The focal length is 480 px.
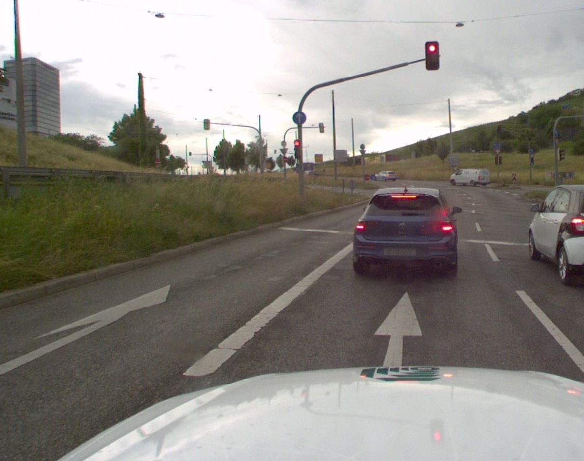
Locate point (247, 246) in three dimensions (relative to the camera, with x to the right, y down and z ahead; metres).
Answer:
(-0.93, 0.33, 12.03)

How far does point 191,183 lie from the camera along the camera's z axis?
1665cm

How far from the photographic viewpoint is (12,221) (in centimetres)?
841

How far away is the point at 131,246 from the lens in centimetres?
1013

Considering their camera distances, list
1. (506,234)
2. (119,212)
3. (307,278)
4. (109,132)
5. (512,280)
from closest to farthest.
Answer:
(512,280) → (307,278) → (119,212) → (506,234) → (109,132)

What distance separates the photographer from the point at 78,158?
4254cm

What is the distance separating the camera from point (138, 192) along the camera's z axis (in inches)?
488

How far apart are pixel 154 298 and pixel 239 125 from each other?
40.7m

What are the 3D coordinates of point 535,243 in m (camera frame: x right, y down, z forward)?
(4.78, 0.29, 8.75)

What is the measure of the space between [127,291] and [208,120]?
40301 millimetres

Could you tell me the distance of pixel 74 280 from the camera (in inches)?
318

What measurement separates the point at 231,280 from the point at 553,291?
485 centimetres

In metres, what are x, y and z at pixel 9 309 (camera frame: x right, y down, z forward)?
(-3.27, 0.90, 6.81)

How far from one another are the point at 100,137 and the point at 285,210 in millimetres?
66239

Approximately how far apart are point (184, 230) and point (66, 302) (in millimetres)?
4877

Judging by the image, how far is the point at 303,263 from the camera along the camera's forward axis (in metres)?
9.51

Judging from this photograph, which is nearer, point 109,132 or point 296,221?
point 296,221

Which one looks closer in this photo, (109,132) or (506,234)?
(506,234)

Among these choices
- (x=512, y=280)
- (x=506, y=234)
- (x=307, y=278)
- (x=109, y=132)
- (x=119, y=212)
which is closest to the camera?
(x=512, y=280)

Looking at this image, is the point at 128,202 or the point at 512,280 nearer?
the point at 512,280

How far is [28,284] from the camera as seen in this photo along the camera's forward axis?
758 centimetres

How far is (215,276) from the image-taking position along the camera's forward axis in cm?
844

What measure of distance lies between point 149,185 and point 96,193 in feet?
6.11
